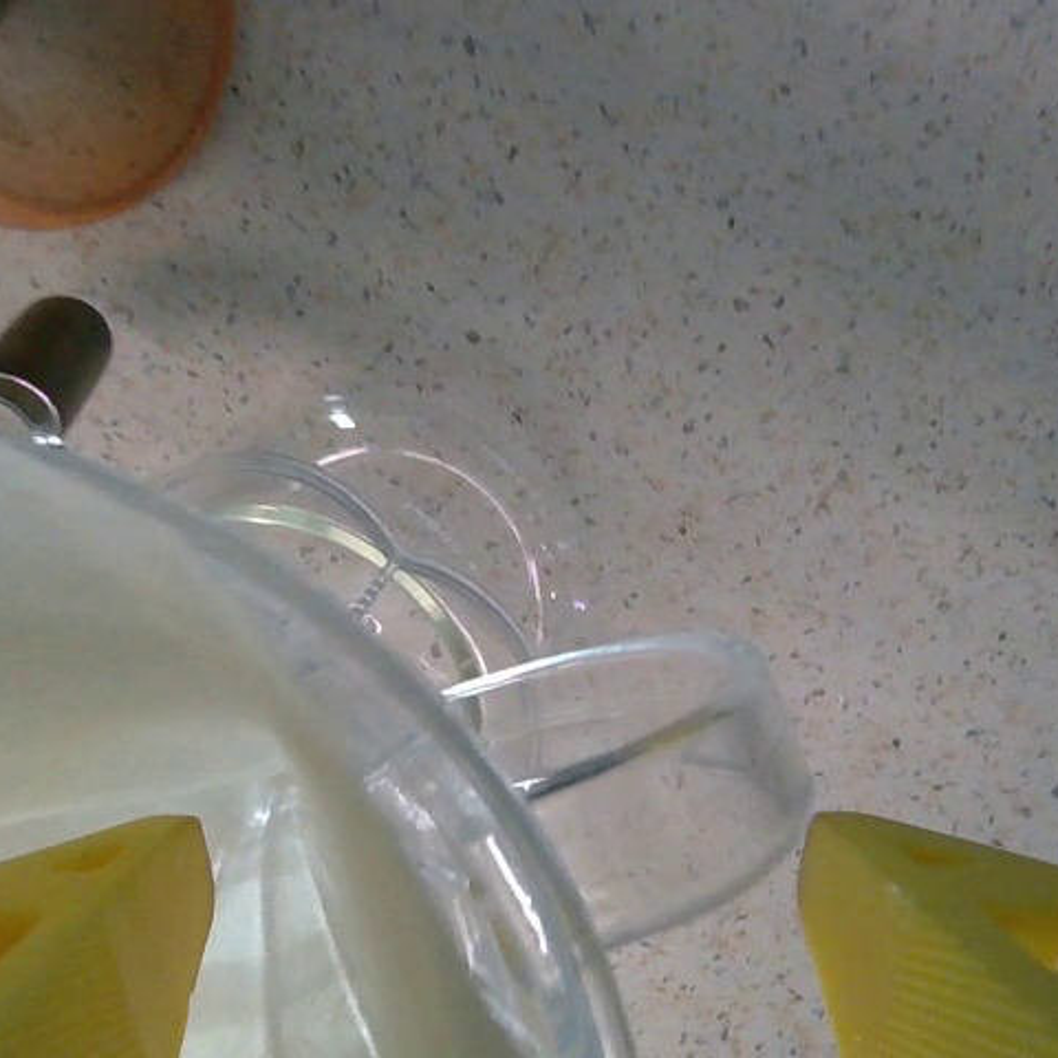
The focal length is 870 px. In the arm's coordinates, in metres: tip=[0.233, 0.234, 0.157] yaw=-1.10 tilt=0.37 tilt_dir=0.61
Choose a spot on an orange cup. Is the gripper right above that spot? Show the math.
Orange cup: at (47, 89)
Spot straight below the gripper: (529, 613)
Error right in the picture ≈ -0.130 m
Error up in the picture ≈ 0.144 m
Picture right, in the arm's axes = (cos(yaw), sin(yaw)) = (cos(-1.10), sin(-1.10)) = (0.454, -0.891)
Picture up, in the arm's axes = (-sin(yaw), cos(yaw)) = (0.891, 0.454)
Move = error right × picture right + error up × picture up = -0.130 × (0.454, -0.891) + 0.144 × (0.891, 0.454) = (0.069, 0.181) m
Goal = tip + move = (0.233, 0.234) + (0.069, 0.181) = (0.302, 0.415) m
Distance to move = √(0.069² + 0.181²) = 0.194 m
Lined up (within 0.02 m)? 0.194 ≥ 0.02, so no
